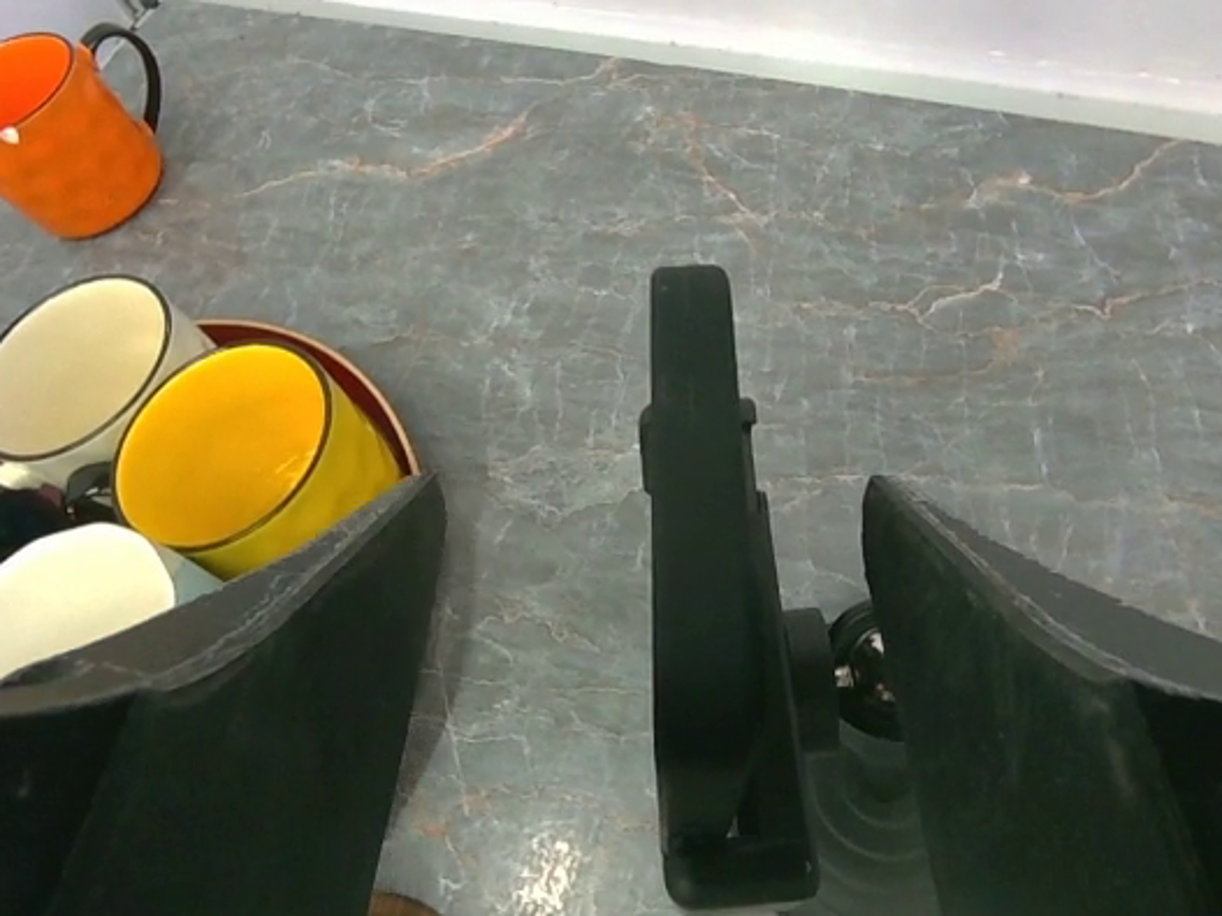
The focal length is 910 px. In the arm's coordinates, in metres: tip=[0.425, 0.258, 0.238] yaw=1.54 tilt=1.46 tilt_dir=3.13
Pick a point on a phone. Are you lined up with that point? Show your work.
Phone: at (696, 583)
Where the gripper would land if it went straight down: (765, 761)
Gap right in the image ≈ 0.011 m (measured in the arm's xy plane; from this camera angle, the point appears left of the landing spot)
Gap up in the image ≈ -0.026 m (measured in the arm's xy plane; from this camera angle, the point appears above the landing spot)
Image right, in the arm's axes = (cos(yaw), sin(yaw)) = (cos(1.54), sin(1.54)) = (0.031, 1.000)
Image up, in the arm's axes = (-sin(yaw), cos(yaw)) = (-1.000, 0.031)
Move = gap right * image right + gap up * image up = 0.011 * (0.031, 1.000) + (-0.026) * (-1.000, 0.031) = (0.026, 0.010) m
New position = tip + move = (0.425, 0.258) + (0.026, 0.010) = (0.451, 0.268) m
Length of the move = sqrt(0.026^2 + 0.010^2) = 0.028 m
Lined up (within 0.02 m)? 0.028 >= 0.02, so no
